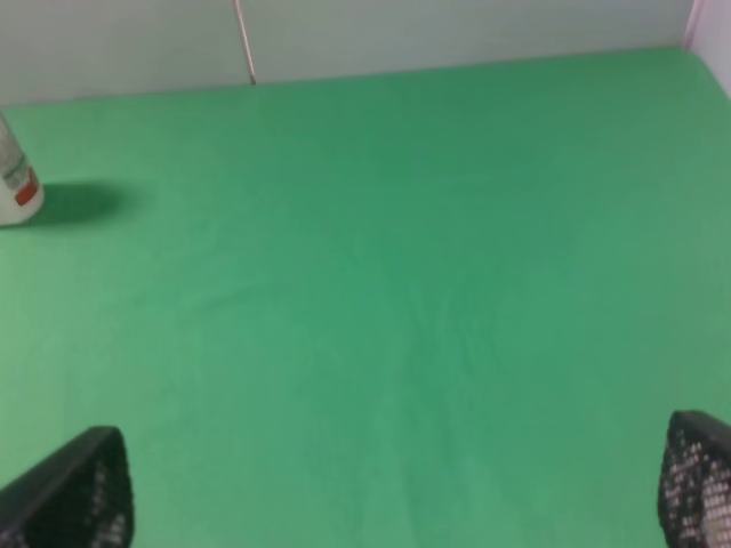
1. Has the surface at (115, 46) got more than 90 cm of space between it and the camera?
No
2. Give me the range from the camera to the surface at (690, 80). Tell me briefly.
The depth is 62.3 cm.
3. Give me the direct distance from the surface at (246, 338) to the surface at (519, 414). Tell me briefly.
Roughly 17.6 cm in a straight line.
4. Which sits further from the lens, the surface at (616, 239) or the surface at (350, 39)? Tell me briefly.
That's the surface at (350, 39).
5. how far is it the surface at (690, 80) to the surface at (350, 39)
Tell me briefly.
About 30.4 cm apart.
